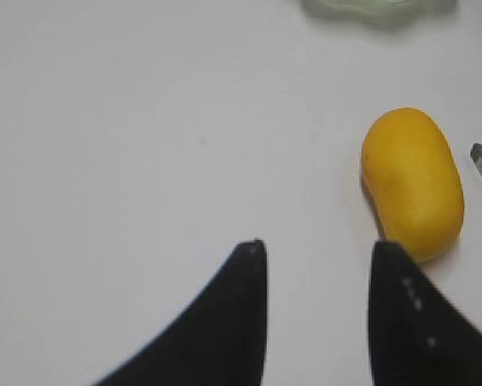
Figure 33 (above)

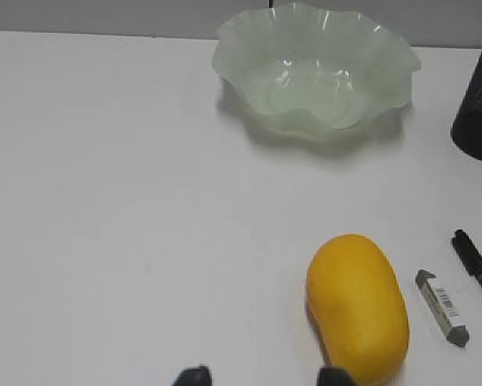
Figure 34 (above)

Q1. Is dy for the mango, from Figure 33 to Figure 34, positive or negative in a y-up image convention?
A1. negative

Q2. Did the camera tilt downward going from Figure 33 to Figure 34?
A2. no

